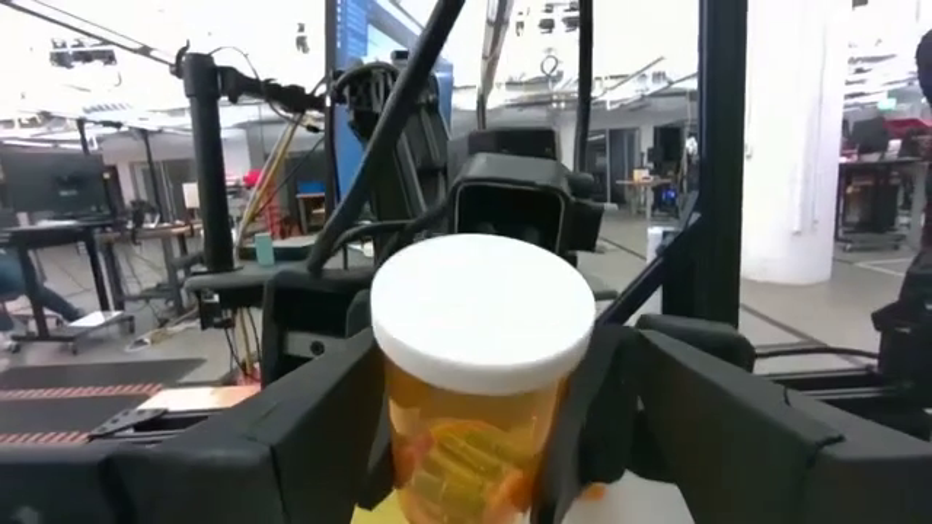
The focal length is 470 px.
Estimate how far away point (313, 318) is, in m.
0.196
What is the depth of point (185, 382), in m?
2.746
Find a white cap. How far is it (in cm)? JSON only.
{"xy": [484, 303], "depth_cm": 9.0}
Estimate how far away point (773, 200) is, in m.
3.607
